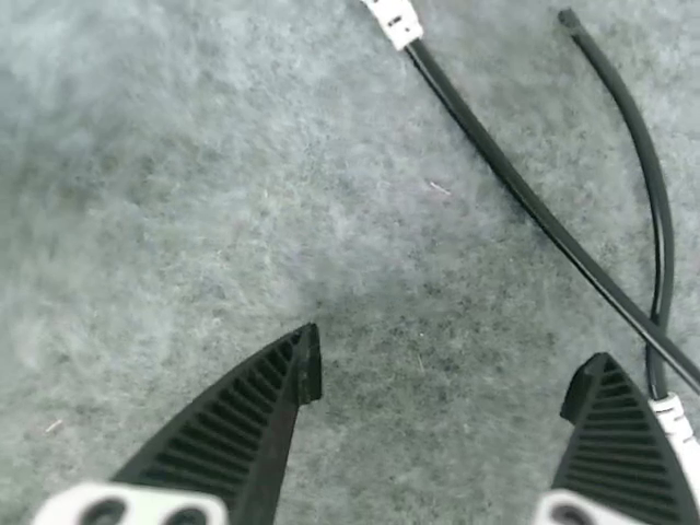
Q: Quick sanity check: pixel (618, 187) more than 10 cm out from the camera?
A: yep
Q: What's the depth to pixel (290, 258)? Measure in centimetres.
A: 13.8 cm
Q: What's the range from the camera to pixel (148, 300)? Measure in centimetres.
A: 13.2 cm
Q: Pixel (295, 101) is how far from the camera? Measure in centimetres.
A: 13.9 cm
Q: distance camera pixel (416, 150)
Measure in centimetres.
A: 14.4 cm
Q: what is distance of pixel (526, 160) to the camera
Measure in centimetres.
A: 15.0 cm
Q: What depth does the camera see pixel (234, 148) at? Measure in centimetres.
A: 13.6 cm
